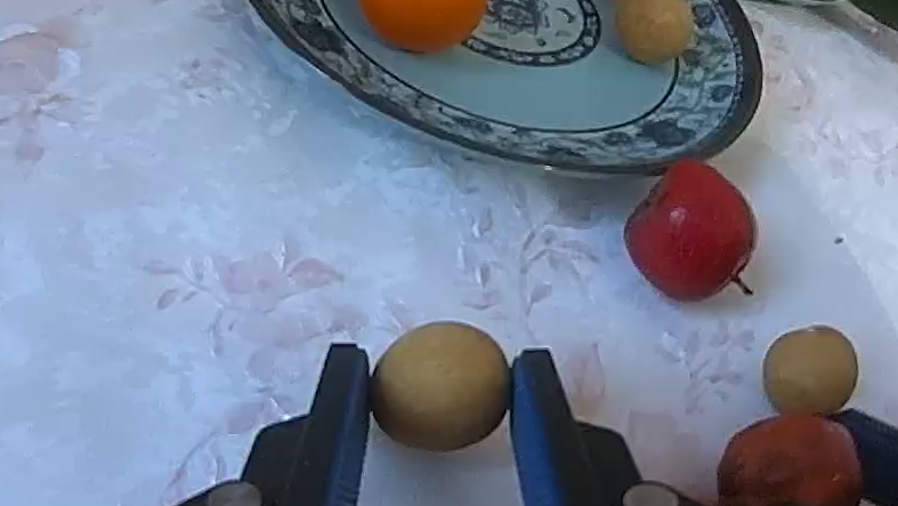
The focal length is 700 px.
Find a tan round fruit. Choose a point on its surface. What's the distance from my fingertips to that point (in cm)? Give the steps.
Where the fingertips would meet: at (430, 370), depth ~ 13.1 cm
Tan round fruit: at (442, 386), depth ~ 11.1 cm
Ahead = object depth - fingertip depth = 11.1 - 13.1 = -2.0 cm
Right of the fingertips ~ 0.2 cm
Down from the fingertips ~ -0.2 cm
Distance = sqrt(ahead**2 + right**2 + down**2) = sqrt((-2.0)**2 + 0.2**2 + (-0.2)**2) = 2.0 cm
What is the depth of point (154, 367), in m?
0.126
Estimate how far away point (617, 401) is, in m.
0.146
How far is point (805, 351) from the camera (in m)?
0.143
